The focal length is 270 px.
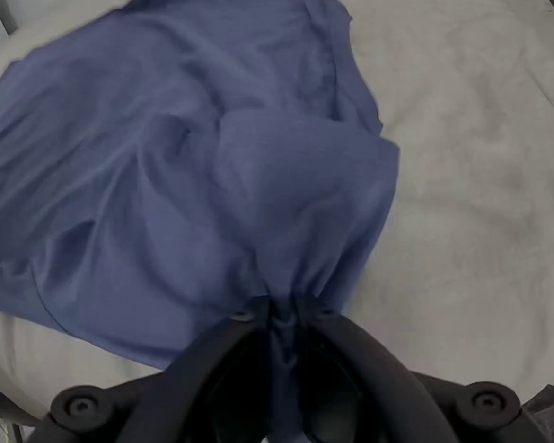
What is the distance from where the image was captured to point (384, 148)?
15.3 cm

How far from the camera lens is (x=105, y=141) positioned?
18.3cm

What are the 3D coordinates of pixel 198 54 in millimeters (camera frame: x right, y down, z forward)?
(-76, -153, 211)

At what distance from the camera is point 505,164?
149mm

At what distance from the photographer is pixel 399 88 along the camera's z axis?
0.185 m

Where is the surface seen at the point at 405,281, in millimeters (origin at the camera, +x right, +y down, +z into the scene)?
(68, 34, 133)

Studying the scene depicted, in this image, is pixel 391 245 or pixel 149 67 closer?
pixel 391 245

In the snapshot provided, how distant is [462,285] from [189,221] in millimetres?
159

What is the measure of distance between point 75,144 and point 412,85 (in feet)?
0.963

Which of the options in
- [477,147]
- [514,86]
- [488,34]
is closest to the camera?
[477,147]

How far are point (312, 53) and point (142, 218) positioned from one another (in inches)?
7.51

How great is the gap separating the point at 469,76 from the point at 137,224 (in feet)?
1.014

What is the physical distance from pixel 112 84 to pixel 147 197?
150 millimetres

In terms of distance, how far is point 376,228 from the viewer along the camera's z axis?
0.140 meters

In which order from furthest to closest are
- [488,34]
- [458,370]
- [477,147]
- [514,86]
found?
[488,34]
[514,86]
[477,147]
[458,370]

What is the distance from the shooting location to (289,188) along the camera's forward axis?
0.480 ft

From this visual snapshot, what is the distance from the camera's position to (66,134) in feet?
0.620

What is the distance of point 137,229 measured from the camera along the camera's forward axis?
0.501 feet

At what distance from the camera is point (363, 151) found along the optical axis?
0.150 meters

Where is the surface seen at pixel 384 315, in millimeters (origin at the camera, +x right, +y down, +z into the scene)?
(55, 50, 129)

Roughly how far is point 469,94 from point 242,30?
0.231 metres

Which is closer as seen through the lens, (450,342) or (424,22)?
(450,342)
